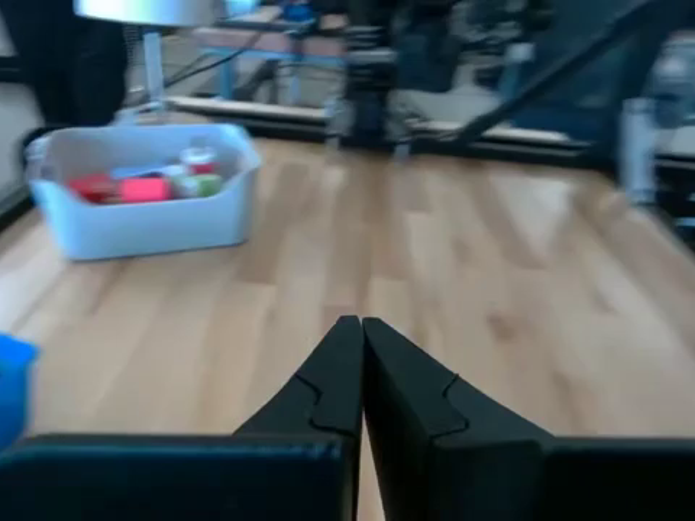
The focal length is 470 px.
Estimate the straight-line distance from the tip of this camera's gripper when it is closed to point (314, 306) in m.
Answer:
0.287

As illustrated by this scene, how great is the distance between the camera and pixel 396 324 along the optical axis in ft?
1.264

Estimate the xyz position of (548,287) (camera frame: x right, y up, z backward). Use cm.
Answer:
(18.8, -2.5, -45.6)

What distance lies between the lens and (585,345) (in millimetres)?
392

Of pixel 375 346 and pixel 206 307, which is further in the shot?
pixel 206 307

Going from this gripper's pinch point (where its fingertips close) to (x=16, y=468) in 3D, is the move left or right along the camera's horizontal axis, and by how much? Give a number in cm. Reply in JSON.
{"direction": "left", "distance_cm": 2.8}

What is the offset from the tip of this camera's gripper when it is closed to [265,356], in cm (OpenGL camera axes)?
(-6.3, -5.1, -23.1)

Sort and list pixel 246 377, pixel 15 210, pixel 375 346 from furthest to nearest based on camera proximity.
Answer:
pixel 15 210
pixel 246 377
pixel 375 346

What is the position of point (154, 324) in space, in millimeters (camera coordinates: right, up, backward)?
(-150, -50, -352)

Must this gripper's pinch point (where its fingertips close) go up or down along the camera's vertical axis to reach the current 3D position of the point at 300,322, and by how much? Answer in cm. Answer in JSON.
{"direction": "down", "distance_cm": 2.9}

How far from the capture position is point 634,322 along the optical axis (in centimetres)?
42.6

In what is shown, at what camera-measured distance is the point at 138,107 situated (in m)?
0.617

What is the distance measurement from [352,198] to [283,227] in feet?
0.358

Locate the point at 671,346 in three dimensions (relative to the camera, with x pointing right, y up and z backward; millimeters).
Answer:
(267, -71, -403)

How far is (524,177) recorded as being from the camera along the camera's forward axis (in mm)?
671

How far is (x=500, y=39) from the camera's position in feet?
1.705

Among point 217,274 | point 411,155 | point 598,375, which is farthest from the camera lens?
point 411,155

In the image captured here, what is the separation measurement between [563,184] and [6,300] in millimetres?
663

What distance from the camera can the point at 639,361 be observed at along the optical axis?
15.10 inches

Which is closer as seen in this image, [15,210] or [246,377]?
[246,377]

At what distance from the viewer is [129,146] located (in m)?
0.500

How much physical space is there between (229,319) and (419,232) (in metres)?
0.237

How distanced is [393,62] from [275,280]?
0.279 meters

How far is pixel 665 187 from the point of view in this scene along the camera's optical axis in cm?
78.1

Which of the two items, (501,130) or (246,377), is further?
(501,130)

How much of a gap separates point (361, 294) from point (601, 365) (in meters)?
0.196

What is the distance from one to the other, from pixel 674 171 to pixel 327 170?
1.831 ft
